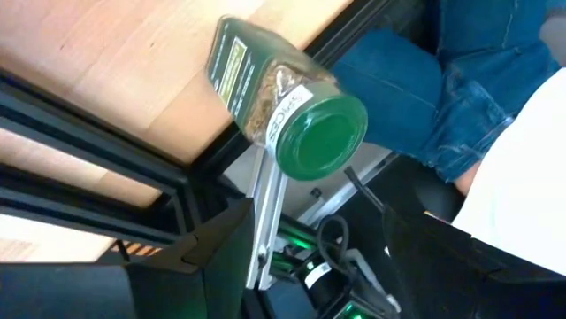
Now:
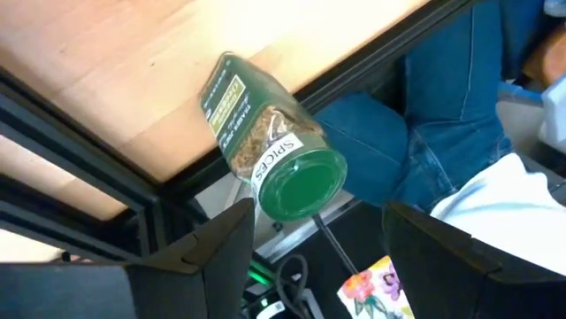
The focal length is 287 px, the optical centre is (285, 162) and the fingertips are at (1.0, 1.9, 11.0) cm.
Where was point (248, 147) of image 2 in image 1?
[258, 110]
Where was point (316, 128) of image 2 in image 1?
[327, 77]
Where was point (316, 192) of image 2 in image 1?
[336, 146]
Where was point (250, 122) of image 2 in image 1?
[256, 83]
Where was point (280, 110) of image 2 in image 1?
[285, 64]
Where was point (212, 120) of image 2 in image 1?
[221, 90]
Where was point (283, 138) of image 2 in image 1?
[291, 93]
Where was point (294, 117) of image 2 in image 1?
[303, 69]
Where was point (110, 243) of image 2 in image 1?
[152, 227]
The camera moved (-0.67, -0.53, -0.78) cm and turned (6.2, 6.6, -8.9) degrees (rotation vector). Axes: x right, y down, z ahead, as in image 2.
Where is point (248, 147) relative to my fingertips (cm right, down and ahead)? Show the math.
Match in image 1: (258, 110)
Lens distortion: small
With the camera's turn undone = (258, 110) rotated by (-6.2, -6.6, 8.9) degrees = (231, 135)
Parallax in x = 231 - 248 = -17 px
Pixels from centre = 231 - 285 = -54 px
Depth = (focal length * move right - pixels from centre * move ahead) / parallax = (287 * (-0.67) - (-54) * (-0.78)) / (-17) = (-192.29 - 42.12) / (-17) = -234.41 / (-17) = 13.8 cm
Right of the camera = (x - centre x) * depth / focal length = (248 - 285) * 13.8 / 287 = -1.8 cm
Down from the camera = (y - centre y) * depth / focal length = (147 - 162) * 13.8 / 287 = -0.7 cm
Offset = (right, down, depth) - fingertips = (-1.8, -0.7, 13.8) - (1.0, 1.9, 11.0) = (-2.8, -2.6, 2.8) cm
Between the fingers? no
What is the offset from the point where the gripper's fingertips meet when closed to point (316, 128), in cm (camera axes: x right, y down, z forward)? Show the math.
Match in image 1: (327, 77)
Lens distortion: small
With the camera's turn undone = (327, 77) rotated by (-6.2, -6.6, 8.9) degrees = (303, 115)
Parallax in x = 303 - 316 = -13 px
Pixels from centre = 303 - 285 = 18 px
Depth = (focal length * move right - pixels from centre * move ahead) / parallax = (287 * (-0.67) - 18 * (-0.78)) / (-13) = (-192.29 - (-14.04)) / (-13) = -178.25 / (-13) = 13.7 cm
Right of the camera = (x - centre x) * depth / focal length = (316 - 285) * 13.7 / 287 = 1.5 cm
Down from the camera = (y - centre y) * depth / focal length = (128 - 162) * 13.7 / 287 = -1.6 cm
Offset = (right, down, depth) - fingertips = (1.5, -1.6, 13.7) - (1.0, 1.9, 11.0) = (0.5, -3.5, 2.7) cm
Between the fingers? no
